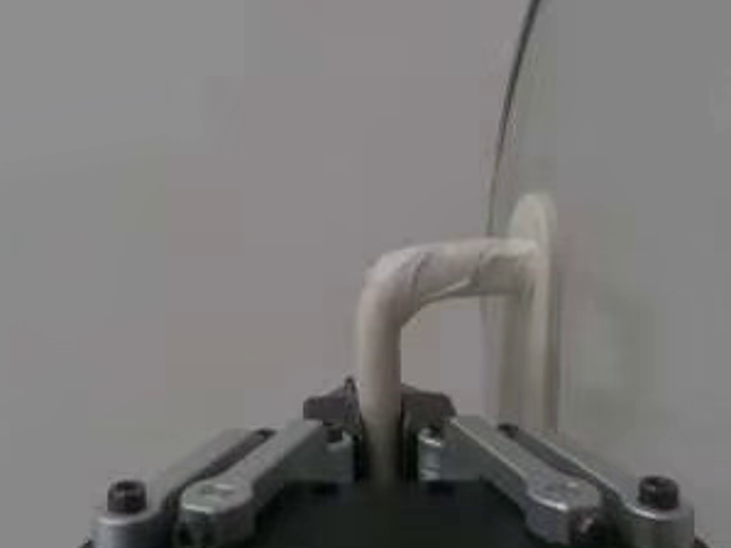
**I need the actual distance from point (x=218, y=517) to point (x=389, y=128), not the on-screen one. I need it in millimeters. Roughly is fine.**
401 mm

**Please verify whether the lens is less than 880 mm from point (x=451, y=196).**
yes

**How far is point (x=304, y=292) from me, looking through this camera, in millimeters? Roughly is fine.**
The depth is 530 mm.

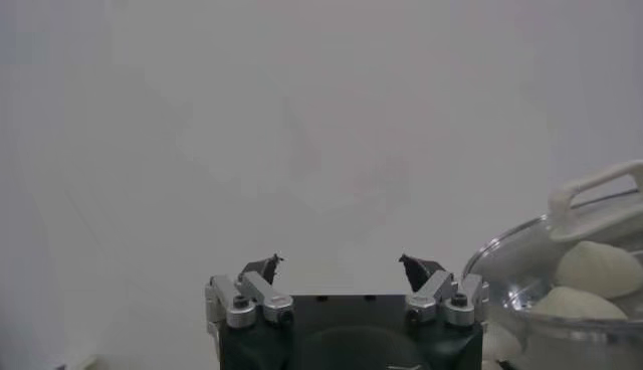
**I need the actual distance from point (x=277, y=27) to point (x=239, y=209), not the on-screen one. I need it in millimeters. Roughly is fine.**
356 mm

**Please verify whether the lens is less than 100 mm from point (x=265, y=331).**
no

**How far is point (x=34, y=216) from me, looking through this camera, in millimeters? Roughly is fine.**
The depth is 627 mm.

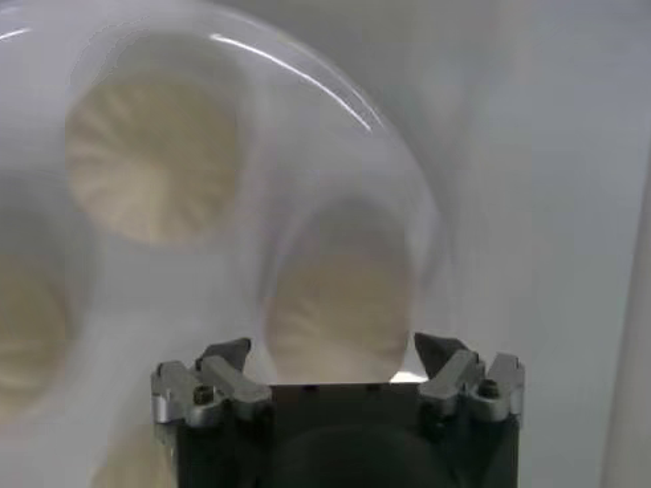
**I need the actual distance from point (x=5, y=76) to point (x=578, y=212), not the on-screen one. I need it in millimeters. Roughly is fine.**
335 mm

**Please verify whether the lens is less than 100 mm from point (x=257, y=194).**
no

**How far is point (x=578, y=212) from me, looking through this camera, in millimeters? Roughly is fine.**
The depth is 295 mm.

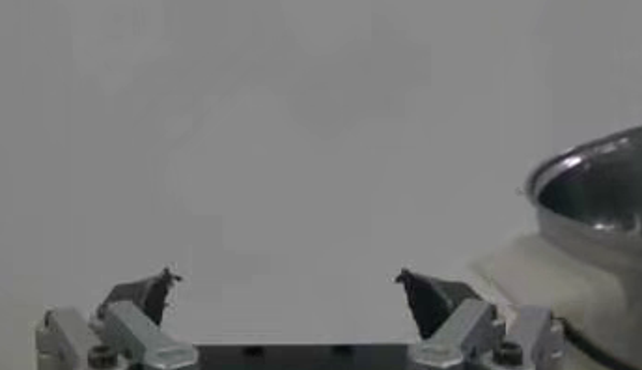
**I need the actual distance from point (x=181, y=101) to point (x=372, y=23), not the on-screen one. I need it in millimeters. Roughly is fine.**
210 mm

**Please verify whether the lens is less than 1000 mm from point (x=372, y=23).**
yes

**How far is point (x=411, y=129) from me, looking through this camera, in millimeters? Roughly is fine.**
The depth is 663 mm.

